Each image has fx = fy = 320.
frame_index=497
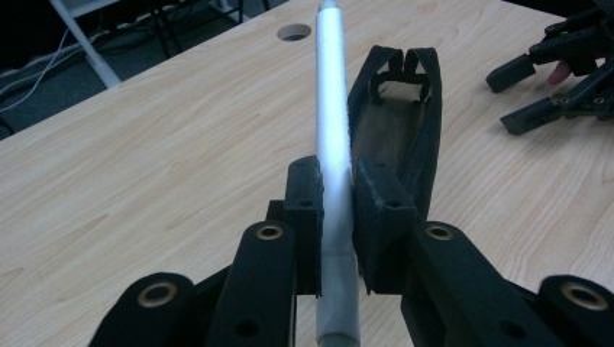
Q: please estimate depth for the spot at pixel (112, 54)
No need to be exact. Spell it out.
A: One thousand six hundred seventy-six millimetres.
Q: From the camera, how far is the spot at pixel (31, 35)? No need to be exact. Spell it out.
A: One thousand five hundred sixty-three millimetres.
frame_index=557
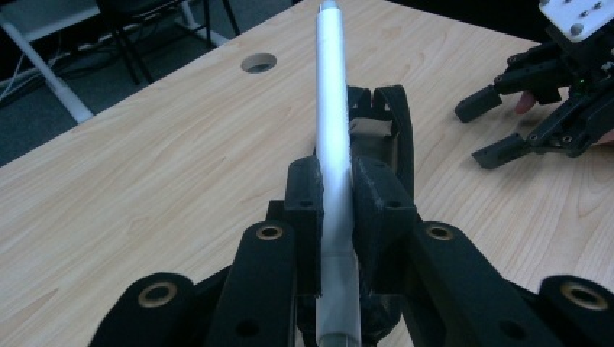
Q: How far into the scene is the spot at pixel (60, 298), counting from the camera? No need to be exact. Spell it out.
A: Two hundred forty-six millimetres.
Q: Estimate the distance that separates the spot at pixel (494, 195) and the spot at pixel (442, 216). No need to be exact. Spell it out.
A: Fifty-two millimetres.
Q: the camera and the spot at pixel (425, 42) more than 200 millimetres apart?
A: Yes.
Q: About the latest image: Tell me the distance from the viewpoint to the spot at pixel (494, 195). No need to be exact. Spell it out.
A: Two hundred sixty-nine millimetres.
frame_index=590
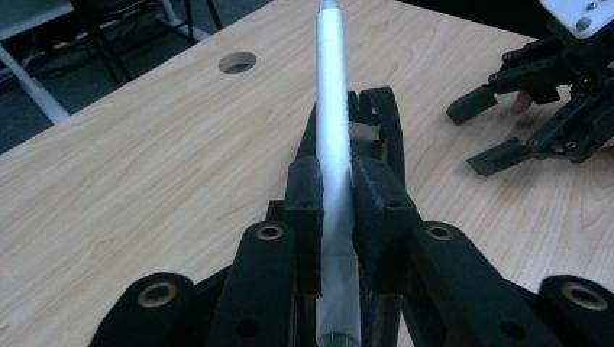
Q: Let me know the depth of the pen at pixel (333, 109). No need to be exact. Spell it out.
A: One hundred sixteen millimetres.
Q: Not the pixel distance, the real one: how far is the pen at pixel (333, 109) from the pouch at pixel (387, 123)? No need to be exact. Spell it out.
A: One hundred nine millimetres.
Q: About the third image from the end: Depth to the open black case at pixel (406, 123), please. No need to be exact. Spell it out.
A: Three hundred fifteen millimetres.
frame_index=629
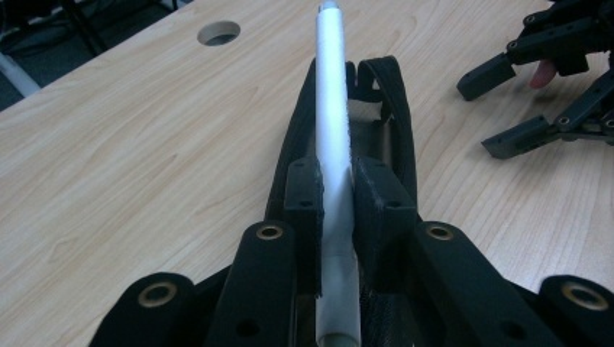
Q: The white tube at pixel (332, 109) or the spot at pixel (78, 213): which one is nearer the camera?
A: The white tube at pixel (332, 109).
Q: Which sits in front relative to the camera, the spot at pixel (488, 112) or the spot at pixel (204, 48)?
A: The spot at pixel (488, 112).
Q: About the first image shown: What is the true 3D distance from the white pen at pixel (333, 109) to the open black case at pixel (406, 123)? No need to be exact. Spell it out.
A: Two hundred twenty millimetres.
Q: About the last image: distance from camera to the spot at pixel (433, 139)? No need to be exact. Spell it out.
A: Two hundred forty-nine millimetres.
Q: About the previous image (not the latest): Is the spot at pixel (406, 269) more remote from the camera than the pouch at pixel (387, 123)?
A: No.
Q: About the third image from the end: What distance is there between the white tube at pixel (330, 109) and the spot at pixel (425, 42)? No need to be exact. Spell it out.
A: Three hundred seventy-nine millimetres.
